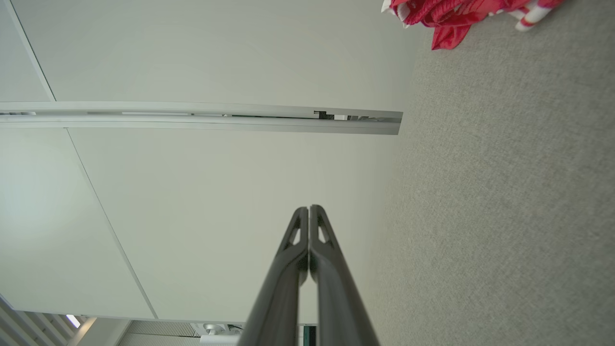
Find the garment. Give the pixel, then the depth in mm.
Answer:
(456, 12), 200 mm

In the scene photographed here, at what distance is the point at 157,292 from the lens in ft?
3.451

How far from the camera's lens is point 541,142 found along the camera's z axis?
0.454 ft

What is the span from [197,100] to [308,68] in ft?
1.062

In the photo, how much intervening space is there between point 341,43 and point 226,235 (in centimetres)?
72.5

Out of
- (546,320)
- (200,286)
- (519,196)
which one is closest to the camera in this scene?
(546,320)

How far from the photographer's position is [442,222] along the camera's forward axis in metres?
0.238

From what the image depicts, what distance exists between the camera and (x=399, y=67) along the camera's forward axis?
606 millimetres

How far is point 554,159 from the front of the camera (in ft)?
0.427

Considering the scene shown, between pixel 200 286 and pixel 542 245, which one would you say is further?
pixel 200 286

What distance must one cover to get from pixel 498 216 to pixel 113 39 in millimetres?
878

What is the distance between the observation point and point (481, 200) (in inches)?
7.31

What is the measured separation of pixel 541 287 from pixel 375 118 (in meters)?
0.603

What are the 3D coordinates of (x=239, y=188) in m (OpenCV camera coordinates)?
(-0.226, -0.013, 0.794)

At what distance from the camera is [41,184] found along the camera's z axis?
796mm

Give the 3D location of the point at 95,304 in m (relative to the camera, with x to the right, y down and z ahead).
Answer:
(-1.013, 0.540, 1.100)

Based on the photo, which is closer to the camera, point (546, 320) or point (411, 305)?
point (546, 320)

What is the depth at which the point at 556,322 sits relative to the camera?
0.126 meters
